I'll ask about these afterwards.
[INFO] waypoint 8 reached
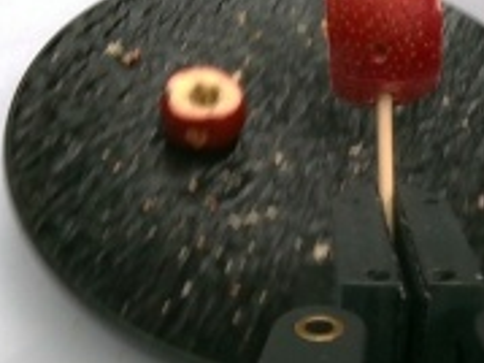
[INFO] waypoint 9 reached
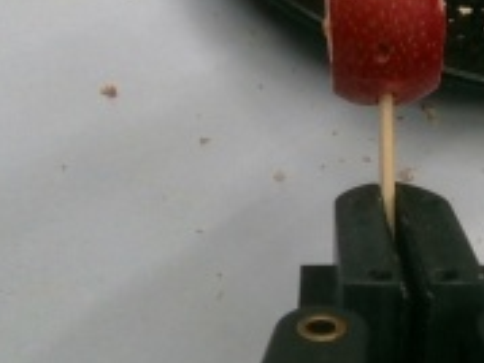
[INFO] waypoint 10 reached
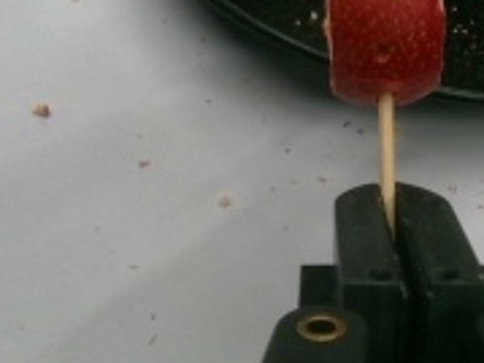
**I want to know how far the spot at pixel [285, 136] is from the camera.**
16.6 cm

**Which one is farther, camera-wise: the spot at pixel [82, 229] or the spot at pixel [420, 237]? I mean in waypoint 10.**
the spot at pixel [82, 229]

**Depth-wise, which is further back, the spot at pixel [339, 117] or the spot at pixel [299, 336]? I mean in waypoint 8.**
the spot at pixel [339, 117]

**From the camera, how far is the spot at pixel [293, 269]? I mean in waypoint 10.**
14.1 cm

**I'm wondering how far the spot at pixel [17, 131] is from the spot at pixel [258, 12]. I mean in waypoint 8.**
12.0 cm

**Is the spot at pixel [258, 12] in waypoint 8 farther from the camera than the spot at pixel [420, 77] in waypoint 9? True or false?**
true

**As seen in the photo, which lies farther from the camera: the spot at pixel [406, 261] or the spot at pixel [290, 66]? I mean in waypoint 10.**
the spot at pixel [290, 66]

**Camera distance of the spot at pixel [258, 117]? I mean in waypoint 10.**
17.0 cm

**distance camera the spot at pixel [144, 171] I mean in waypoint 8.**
20.4 cm

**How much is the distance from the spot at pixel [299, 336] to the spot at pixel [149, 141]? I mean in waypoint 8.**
15.7 cm

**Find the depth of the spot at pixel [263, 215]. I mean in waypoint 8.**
19.7 cm

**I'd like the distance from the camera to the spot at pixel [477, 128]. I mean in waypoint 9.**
18.0 cm

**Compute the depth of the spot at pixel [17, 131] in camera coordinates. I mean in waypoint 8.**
19.7 cm

